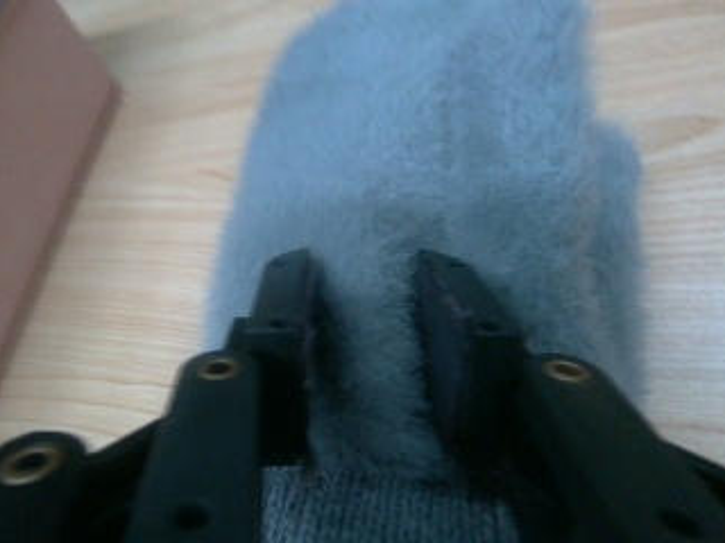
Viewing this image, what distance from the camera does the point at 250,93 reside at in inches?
9.28

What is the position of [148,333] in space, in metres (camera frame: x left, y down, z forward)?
(0.082, 0.024, 0.181)

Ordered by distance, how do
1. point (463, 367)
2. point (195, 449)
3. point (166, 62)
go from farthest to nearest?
point (166, 62)
point (463, 367)
point (195, 449)

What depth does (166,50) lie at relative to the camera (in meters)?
0.28

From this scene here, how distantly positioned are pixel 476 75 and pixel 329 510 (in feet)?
0.33

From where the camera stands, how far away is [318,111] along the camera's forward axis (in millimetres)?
140

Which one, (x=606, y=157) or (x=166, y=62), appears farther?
(x=166, y=62)

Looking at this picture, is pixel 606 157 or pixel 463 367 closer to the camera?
pixel 463 367

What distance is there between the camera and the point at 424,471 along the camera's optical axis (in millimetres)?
89

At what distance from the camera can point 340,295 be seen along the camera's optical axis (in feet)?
0.33

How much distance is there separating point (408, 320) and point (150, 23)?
0.30 m

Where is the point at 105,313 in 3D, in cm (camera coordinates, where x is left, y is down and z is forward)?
(10.5, 1.7, 19.2)

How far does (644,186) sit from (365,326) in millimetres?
112

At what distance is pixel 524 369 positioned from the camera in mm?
73

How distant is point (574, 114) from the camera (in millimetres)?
111

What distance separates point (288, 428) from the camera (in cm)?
8.0

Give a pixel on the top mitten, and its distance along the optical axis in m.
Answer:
(447, 136), 0.113 m

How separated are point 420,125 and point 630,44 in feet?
0.40
